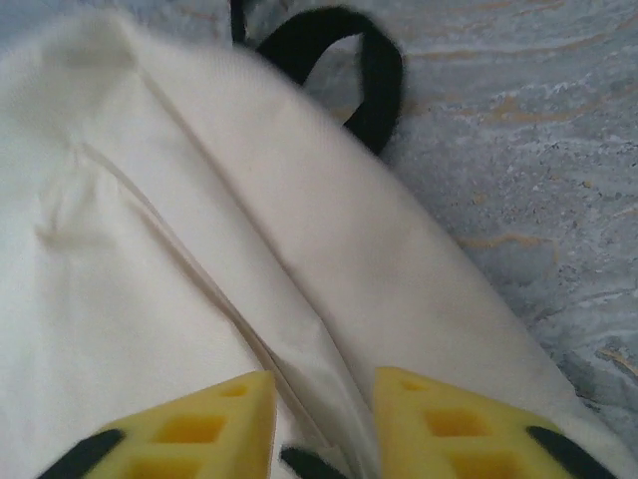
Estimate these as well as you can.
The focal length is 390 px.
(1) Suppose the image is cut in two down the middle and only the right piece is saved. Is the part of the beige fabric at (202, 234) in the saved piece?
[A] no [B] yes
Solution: A
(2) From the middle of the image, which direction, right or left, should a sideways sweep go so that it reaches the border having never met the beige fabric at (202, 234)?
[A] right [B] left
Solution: A
